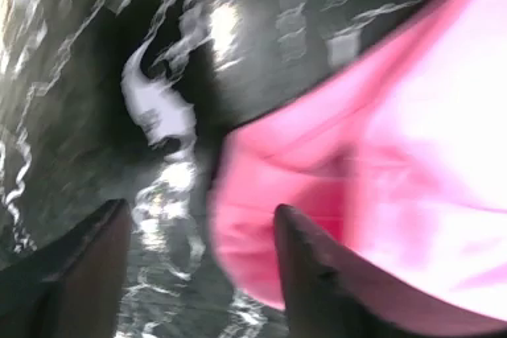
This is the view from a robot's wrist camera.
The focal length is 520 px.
quick check: the pink cloth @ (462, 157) left or right of the tool tip
Use a full sentence. To line up with the pink cloth, the gripper must shift right.
Given the gripper's current pointing direction, how far ahead of the fingertips is the pink cloth? Answer in centimetres. A rough figure will do. Use a full sentence. In the gripper's forward direction, the gap from the tips to the pink cloth measures 4 cm.
